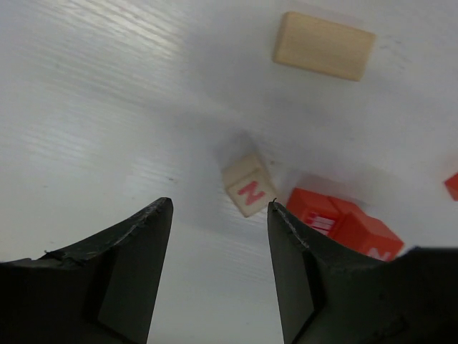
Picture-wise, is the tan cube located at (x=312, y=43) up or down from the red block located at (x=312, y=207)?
Up.

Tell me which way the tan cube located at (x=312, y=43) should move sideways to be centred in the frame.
Left.

